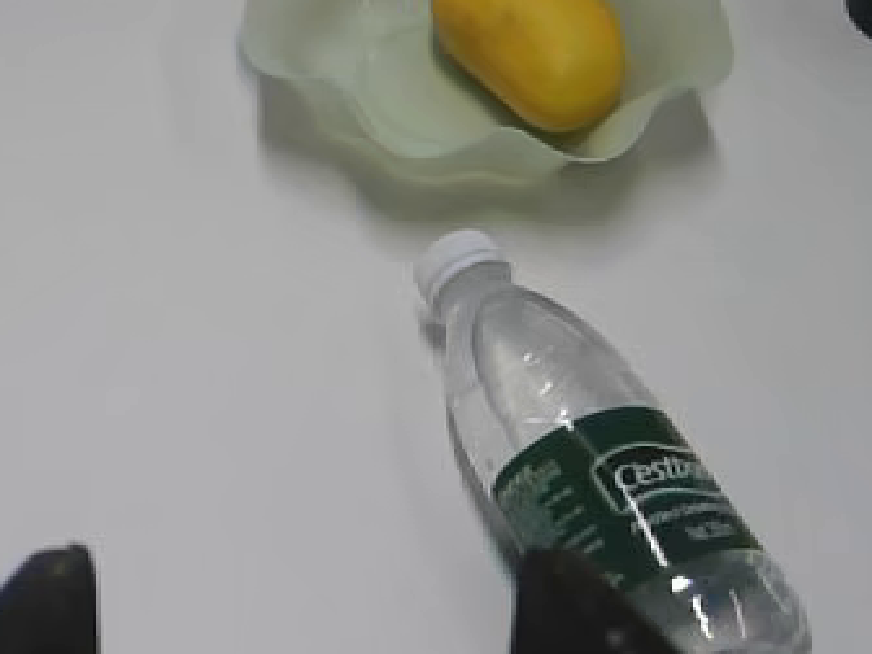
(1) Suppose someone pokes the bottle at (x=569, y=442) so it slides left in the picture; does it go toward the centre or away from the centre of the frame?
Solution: Toward the centre.
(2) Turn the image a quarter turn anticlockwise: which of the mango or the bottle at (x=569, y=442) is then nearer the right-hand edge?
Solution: The bottle.
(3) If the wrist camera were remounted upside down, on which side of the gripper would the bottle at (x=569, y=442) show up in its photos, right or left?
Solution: Left.
